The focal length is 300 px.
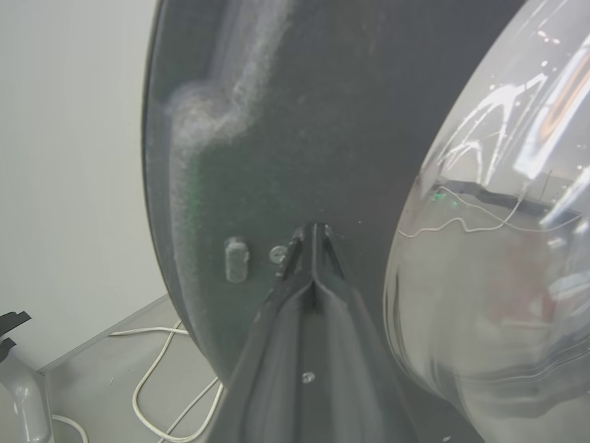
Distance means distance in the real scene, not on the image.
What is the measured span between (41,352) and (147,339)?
0.678 feet

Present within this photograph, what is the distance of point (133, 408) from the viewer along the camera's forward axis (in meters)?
0.637

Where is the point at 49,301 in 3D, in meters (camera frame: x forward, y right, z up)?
(0.588, -0.450, -0.147)

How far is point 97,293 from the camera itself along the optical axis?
0.652 metres

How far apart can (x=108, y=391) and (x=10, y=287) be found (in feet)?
0.963

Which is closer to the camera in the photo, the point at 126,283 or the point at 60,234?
the point at 60,234

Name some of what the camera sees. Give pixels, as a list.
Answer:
- washing machine door (304, 123)

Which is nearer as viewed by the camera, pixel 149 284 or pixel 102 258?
pixel 102 258

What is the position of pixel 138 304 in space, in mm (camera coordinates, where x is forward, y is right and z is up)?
(738, -361, -193)

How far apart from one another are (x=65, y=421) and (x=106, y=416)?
0.073 metres

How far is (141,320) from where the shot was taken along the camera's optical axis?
0.803 metres

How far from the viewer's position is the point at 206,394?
64.4cm

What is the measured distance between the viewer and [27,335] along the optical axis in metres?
0.587

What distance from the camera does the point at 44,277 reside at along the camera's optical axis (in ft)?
1.858

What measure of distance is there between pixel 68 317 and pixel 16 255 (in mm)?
159

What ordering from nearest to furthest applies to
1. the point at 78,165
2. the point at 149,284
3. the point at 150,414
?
the point at 78,165
the point at 150,414
the point at 149,284

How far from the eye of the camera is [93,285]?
2.091 ft

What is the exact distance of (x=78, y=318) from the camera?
643 millimetres
